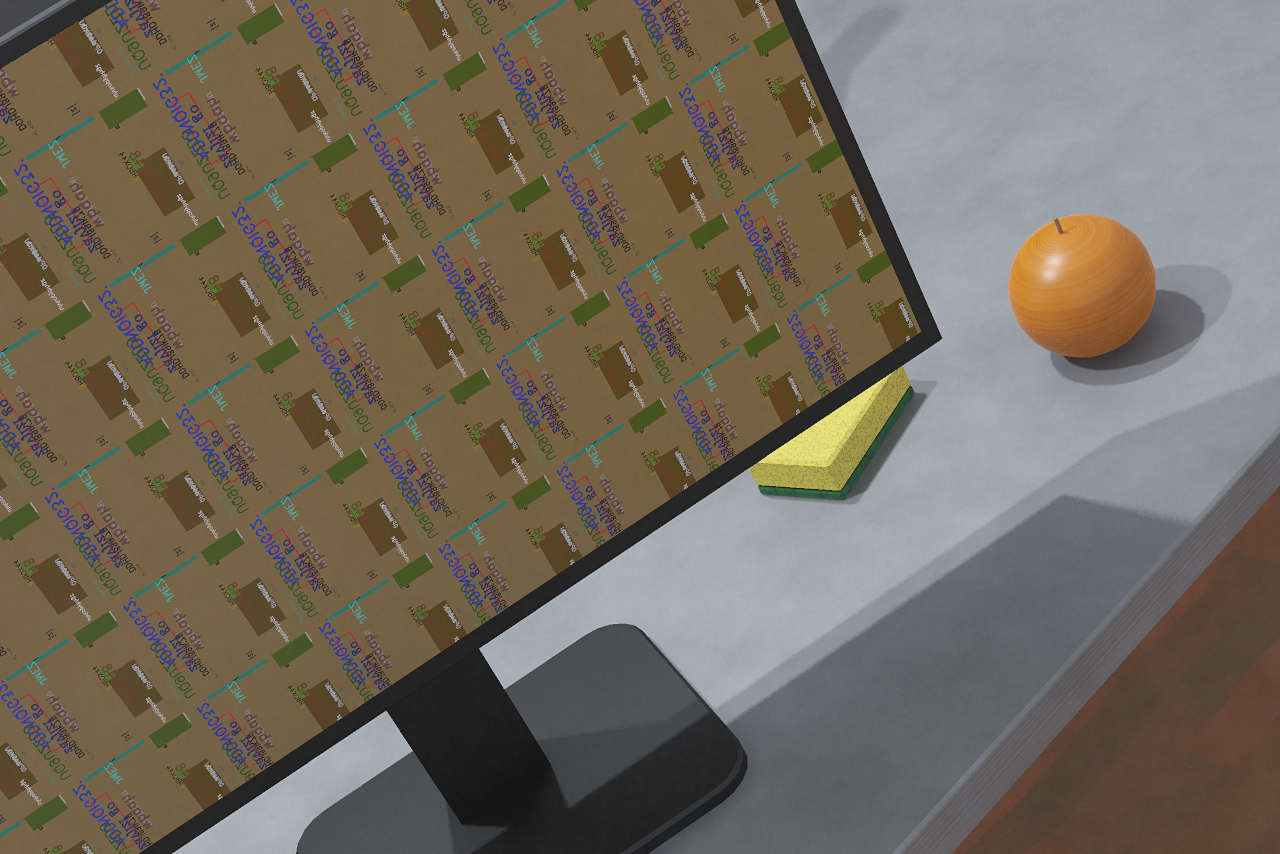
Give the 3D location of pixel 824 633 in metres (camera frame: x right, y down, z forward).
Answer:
(0.096, 0.107, 1.294)

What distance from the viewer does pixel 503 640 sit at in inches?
55.30

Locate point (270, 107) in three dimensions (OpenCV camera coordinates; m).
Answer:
(-0.160, -0.138, 1.076)

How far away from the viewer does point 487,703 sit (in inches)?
49.47

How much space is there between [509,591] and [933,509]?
25.1 centimetres

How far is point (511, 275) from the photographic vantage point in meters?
1.156

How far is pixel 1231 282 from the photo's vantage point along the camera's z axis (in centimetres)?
138.2

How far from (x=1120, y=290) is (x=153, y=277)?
1.745ft

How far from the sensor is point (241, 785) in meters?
1.205

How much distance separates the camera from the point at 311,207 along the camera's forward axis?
1.102 m

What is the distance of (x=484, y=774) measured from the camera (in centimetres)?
127.3

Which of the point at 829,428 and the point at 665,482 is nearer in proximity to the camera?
the point at 665,482

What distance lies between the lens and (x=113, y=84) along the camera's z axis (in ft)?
3.427

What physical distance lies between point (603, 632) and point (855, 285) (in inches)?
9.92

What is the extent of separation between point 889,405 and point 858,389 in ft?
0.473

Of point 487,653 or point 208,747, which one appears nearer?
point 208,747

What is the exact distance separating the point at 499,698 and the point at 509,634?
15.0 cm

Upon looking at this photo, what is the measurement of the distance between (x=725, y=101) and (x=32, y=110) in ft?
1.052

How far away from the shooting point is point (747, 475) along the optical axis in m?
1.430

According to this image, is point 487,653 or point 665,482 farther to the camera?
point 487,653

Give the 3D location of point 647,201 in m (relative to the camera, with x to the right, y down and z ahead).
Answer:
(0.004, -0.106, 1.169)
